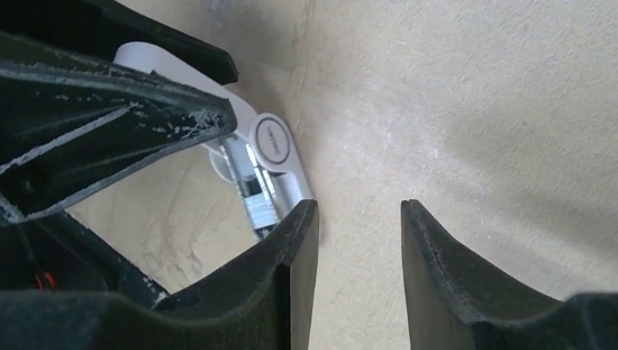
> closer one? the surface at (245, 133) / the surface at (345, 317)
surface at (245, 133)
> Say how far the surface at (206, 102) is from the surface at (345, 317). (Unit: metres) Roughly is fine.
0.12
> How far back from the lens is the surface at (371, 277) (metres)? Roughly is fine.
0.22
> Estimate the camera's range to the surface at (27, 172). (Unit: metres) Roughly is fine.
0.18
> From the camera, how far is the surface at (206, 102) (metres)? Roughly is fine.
0.18
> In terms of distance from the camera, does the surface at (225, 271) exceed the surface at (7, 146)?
No
